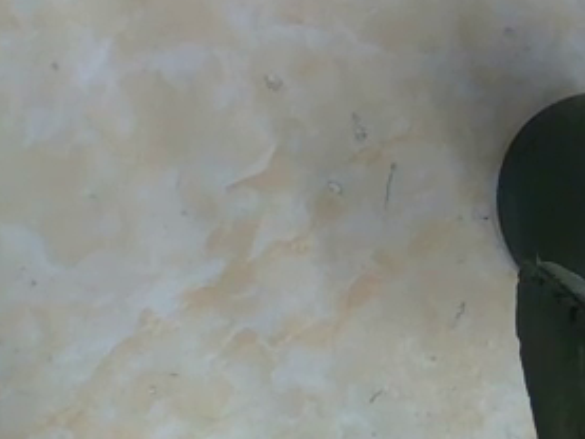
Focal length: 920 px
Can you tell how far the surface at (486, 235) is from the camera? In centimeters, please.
36.8cm
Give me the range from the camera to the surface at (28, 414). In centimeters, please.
32.0cm
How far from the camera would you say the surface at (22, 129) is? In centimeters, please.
32.9cm
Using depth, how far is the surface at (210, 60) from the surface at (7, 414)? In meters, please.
0.149m
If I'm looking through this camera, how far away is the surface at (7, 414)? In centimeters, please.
31.8cm
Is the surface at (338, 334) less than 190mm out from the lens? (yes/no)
No
